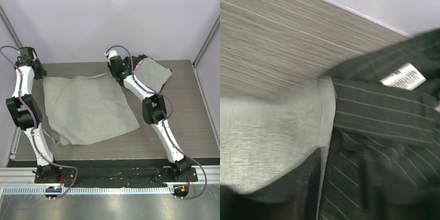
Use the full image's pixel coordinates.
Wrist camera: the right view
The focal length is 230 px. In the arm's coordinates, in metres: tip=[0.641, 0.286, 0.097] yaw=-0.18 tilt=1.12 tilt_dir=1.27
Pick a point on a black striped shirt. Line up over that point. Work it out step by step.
Black striped shirt: at (392, 121)
Going straight down, the gripper lands at: (329, 160)
Error right in the picture ~ 0.053 m
Error up in the picture ~ 0.035 m
Picture right, in the arm's axes = (cos(yaw), sin(yaw)) = (cos(-0.18), sin(-0.18)) = (0.984, -0.179)
Picture up, in the arm's axes = (-sin(yaw), cos(yaw)) = (0.179, 0.984)
Move = error right * picture right + error up * picture up = 0.053 * (0.984, -0.179) + 0.035 * (0.179, 0.984) = (0.058, 0.025) m
New position = tip + move = (0.641, 0.286) + (0.058, 0.025) = (0.699, 0.311) m
Distance to move = sqrt(0.058**2 + 0.025**2) = 0.063 m
Lined up before the move (within 0.02 m)? 0.063 >= 0.02, so no
